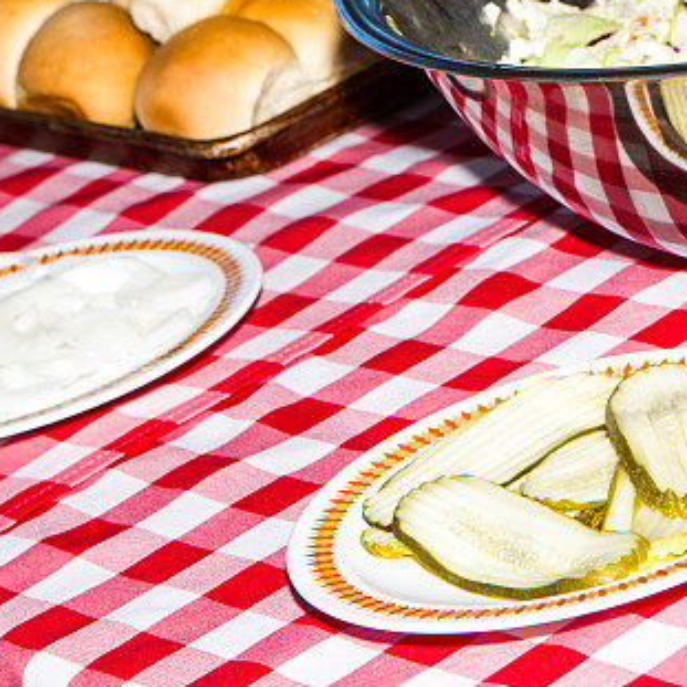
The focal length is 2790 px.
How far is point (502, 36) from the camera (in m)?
1.078
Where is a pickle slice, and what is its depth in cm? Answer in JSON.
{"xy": [502, 438], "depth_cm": 88.0}
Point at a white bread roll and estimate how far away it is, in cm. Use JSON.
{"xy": [215, 78], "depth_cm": 117.6}
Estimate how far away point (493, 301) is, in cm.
102.7
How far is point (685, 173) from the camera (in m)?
0.916
